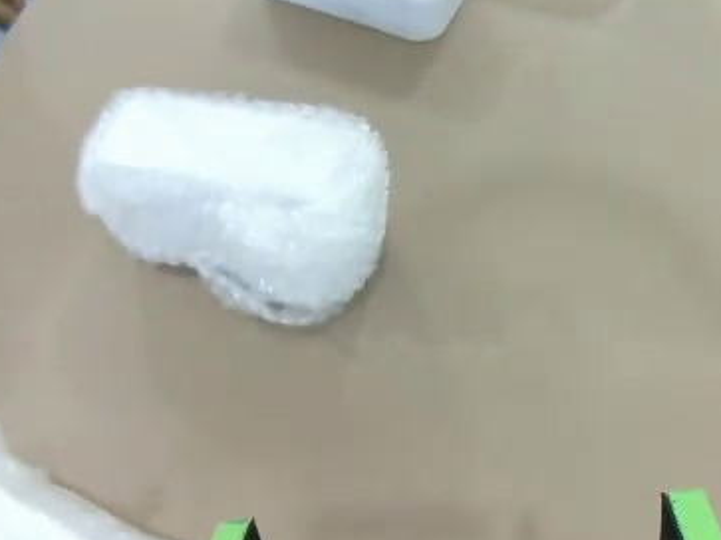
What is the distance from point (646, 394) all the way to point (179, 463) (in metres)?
0.241

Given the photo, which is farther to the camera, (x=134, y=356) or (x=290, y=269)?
(x=134, y=356)

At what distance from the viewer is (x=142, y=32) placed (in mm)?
463

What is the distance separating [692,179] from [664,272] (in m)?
0.065

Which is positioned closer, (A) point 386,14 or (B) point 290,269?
(B) point 290,269

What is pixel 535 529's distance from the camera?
324 millimetres

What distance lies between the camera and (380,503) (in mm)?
337

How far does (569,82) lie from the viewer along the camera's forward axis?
0.418 metres

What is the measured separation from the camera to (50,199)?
42.0cm

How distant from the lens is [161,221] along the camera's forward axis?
0.335 metres

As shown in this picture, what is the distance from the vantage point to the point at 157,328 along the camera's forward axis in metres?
0.381

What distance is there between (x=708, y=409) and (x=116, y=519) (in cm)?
30.6

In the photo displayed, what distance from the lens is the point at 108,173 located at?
12.88 inches

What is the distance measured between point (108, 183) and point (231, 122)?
0.065m

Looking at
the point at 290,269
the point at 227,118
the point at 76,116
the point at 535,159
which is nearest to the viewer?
the point at 290,269

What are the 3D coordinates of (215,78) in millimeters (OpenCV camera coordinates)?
(-93, -120, 441)

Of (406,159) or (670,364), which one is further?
(406,159)

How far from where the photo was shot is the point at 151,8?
18.53 inches

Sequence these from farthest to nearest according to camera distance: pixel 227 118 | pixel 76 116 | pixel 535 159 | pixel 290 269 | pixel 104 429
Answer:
pixel 76 116 > pixel 535 159 > pixel 104 429 > pixel 227 118 > pixel 290 269

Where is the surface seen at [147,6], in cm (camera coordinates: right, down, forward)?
(-15.2, -18.4, 47.2)

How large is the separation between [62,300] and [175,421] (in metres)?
0.102

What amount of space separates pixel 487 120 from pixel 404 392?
167mm

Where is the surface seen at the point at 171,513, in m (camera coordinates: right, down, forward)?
(-0.098, 0.120, 0.343)
